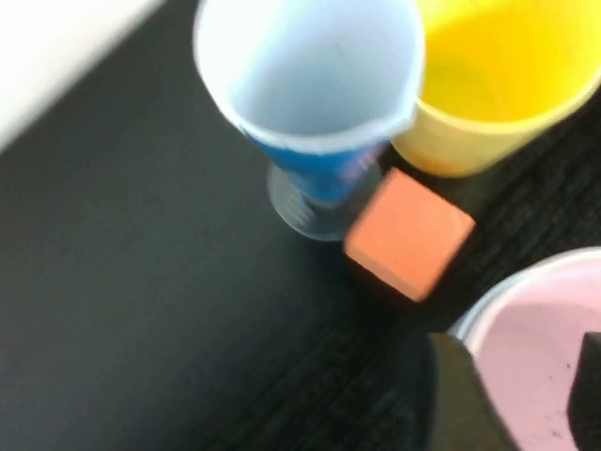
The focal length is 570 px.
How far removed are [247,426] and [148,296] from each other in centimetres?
8.0

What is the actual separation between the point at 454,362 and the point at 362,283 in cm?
17.7

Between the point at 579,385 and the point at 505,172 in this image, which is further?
the point at 505,172

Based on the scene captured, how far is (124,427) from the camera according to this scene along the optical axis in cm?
27.1

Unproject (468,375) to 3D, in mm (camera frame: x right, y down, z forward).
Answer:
(27, 24, 95)

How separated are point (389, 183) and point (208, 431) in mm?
141

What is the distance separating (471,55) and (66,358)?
0.818ft

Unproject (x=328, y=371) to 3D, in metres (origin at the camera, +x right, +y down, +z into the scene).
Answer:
(0.012, 0.066, 0.267)

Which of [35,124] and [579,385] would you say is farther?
[35,124]

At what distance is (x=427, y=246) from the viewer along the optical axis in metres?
0.23

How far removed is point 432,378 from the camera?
95 mm

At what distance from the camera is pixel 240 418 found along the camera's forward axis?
26.5 centimetres

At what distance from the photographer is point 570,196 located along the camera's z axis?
278 millimetres

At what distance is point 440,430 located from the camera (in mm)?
80

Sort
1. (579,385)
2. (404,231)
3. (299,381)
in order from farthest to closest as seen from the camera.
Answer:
1. (299,381)
2. (404,231)
3. (579,385)

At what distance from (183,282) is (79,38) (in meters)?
0.15

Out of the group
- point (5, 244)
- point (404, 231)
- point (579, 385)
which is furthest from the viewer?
point (5, 244)

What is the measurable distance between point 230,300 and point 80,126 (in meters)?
0.13

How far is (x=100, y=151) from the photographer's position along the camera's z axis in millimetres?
307

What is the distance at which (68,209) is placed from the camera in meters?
0.30

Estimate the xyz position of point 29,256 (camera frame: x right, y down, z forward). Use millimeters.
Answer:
(-140, 13, 296)

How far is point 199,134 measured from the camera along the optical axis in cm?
30.4
